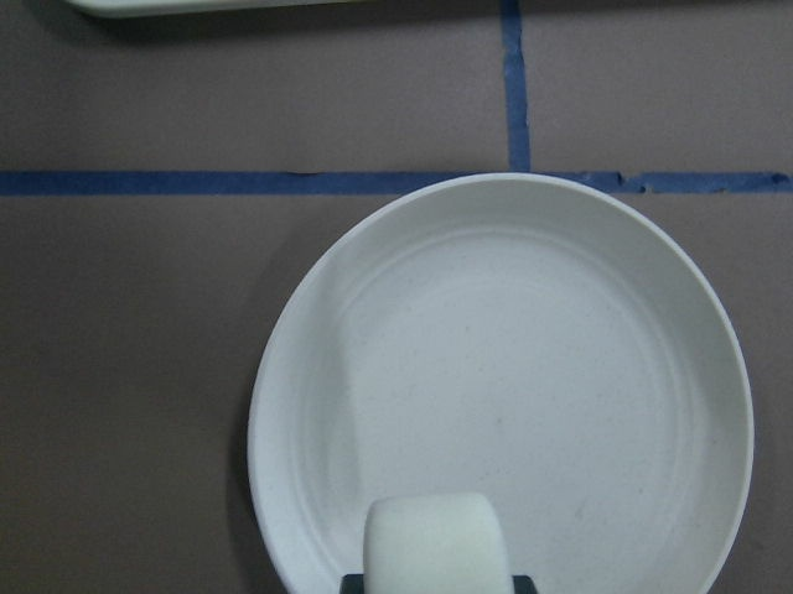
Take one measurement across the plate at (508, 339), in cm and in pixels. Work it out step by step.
True size ~ 20.3 cm
Opposite edges: (255, 383), (747, 383)
Size in the image = 747 - 255 = 492 px
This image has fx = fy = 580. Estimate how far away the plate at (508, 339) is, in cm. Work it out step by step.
Distance = focal length * true size / size in the image = 580 * 20.3 / 492 = 23.9 cm
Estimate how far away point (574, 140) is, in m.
0.264
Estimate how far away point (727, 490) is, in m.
0.241
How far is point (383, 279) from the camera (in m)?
0.236
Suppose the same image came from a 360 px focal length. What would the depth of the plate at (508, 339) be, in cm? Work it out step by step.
Distance = focal length * true size / size in the image = 360 * 20.3 / 492 = 14.9 cm
